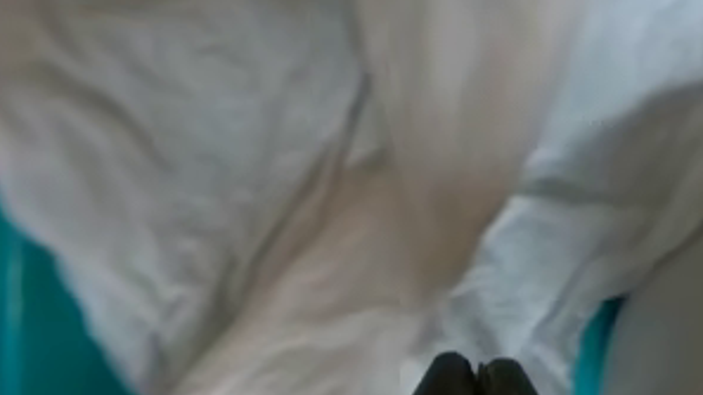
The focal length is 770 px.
[INFO] the crumpled napkin at column 311, row 48 distance to camera: 0.121 m
[INFO] the spot at pixel column 356, row 273 distance to camera: 0.130 m
[INFO] the spot at pixel column 84, row 261 depth estimate: 0.134 m
[INFO] measured depth of the spot at pixel column 209, row 242: 0.134 m
[INFO] the spot at pixel column 680, row 370 observed depth: 0.107 m
[INFO] straight-line distance the crumpled napkin at column 311, row 48 to the spot at pixel column 218, row 268: 0.041 m
[INFO] distance the spot at pixel column 583, row 145 to the spot at pixel column 356, row 273: 0.043 m
